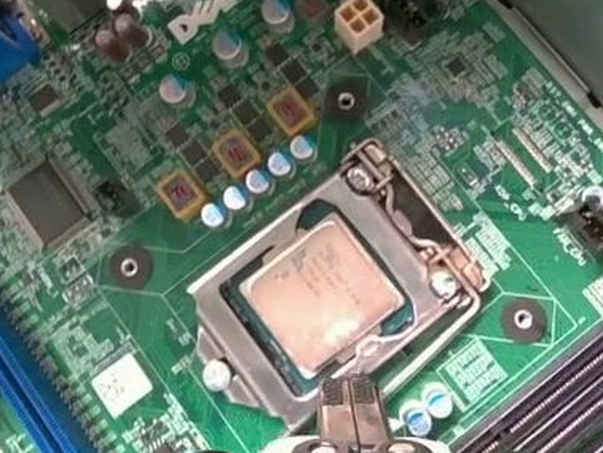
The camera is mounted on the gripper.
Query: How wide is the cpu, for grasping purposes?
a. 1.3 inches b. 2.6 inches c. 5.4 inches d. 11.2 inches
Result: a.
Query: I'd like the distance from the camera to the cpu.
a. 6.4 inches b. 13.9 inches
Result: a.
